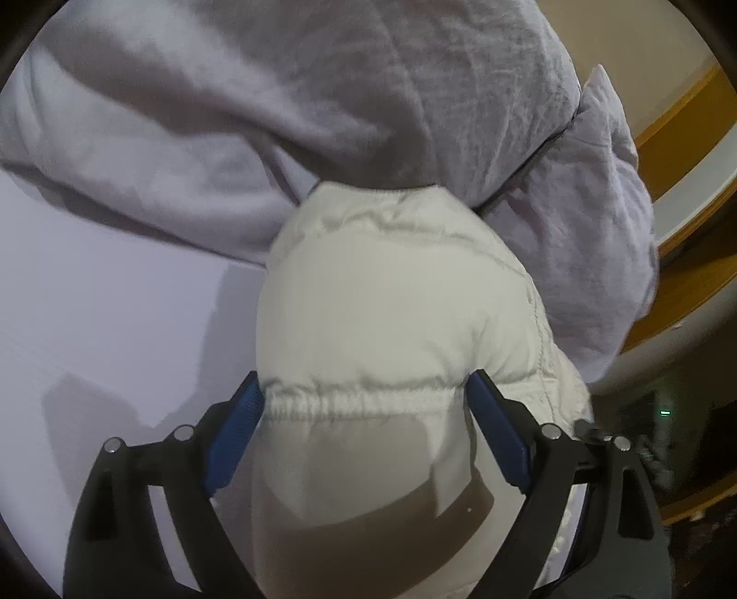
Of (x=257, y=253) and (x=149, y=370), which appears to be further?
(x=257, y=253)

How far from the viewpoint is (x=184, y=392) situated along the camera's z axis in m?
0.132

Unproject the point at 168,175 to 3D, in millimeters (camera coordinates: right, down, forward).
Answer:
(-139, -88, 149)

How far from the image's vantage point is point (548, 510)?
0.139 ft

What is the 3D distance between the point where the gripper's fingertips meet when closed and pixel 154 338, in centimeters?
12.5

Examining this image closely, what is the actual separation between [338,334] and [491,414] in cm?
6.7

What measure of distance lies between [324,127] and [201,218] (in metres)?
0.107

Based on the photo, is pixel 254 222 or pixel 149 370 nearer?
pixel 149 370

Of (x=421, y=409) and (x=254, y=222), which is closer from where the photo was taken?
(x=421, y=409)

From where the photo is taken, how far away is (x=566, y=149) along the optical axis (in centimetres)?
21.2

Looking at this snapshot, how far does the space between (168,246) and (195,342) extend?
0.290ft

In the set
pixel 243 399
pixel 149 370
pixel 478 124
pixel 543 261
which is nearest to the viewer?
pixel 243 399

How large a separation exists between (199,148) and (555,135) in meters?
0.326

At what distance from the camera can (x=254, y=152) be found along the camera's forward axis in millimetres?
168

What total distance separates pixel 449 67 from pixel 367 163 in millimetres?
94

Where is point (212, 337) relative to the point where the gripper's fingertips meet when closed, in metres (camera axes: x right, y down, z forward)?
(-0.095, -0.012, 0.026)

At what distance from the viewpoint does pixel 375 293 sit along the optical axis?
113mm

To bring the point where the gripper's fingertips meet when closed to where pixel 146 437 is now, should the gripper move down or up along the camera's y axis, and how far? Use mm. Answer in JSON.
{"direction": "down", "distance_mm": 40}

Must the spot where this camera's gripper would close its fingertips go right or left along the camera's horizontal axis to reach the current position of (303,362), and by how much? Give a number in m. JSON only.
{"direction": "left", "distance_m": 0.025}

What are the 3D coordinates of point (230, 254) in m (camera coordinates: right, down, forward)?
(-0.109, -0.037, 0.205)

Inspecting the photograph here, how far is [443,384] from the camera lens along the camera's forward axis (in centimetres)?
11.7

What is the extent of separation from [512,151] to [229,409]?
0.281 meters

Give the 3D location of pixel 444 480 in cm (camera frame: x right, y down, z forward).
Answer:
(3.4, 7.9, 10.3)

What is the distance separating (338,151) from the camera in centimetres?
17.8

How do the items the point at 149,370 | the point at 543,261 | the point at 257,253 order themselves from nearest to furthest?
the point at 149,370, the point at 257,253, the point at 543,261

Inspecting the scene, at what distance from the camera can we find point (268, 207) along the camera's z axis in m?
0.192

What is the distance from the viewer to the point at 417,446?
106 mm
